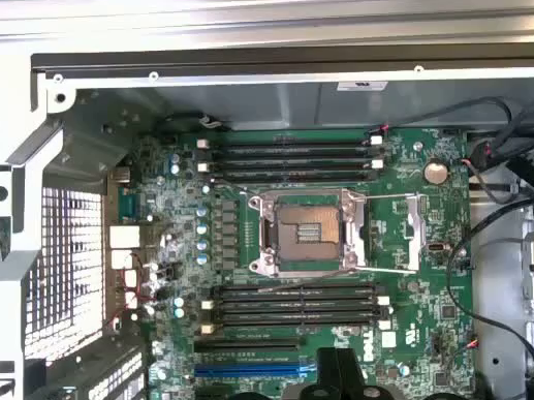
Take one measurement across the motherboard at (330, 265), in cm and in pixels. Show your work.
Physical size ≈ 27.4 cm
Edges: (137, 284), (448, 255)
Size in the image = √((448 − 137)² + (284 − 255)²) = 312 px
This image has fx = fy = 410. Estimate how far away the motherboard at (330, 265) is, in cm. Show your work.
Distance = focal length × physical size / size in the image = 410 × 27.4 / 312 = 36.0 cm
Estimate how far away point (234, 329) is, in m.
0.355
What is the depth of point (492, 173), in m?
0.373
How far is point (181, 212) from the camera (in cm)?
35.9
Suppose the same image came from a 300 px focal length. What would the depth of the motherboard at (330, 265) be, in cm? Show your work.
Distance = focal length × physical size / size in the image = 300 × 27.4 / 312 = 26.3 cm
